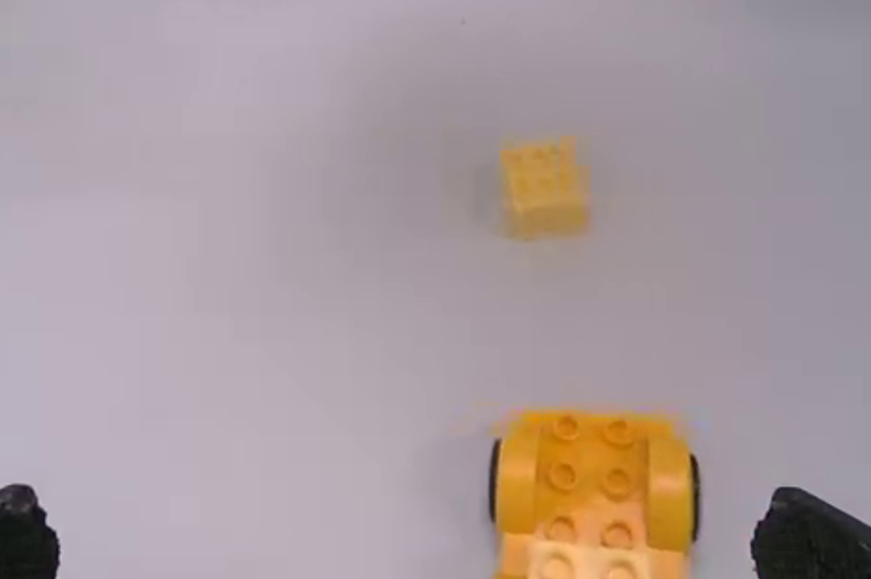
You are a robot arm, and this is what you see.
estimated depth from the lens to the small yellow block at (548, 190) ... 29.3cm
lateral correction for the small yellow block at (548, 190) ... 6.0cm right
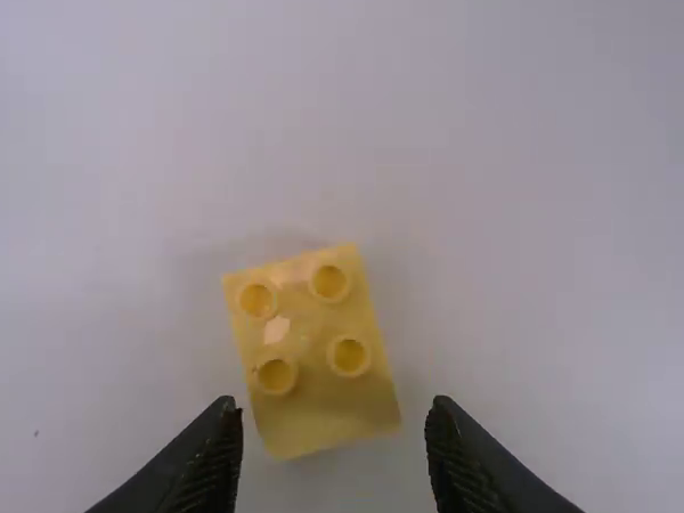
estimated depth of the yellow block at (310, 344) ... 9.3cm
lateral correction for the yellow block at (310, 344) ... 0.4cm left
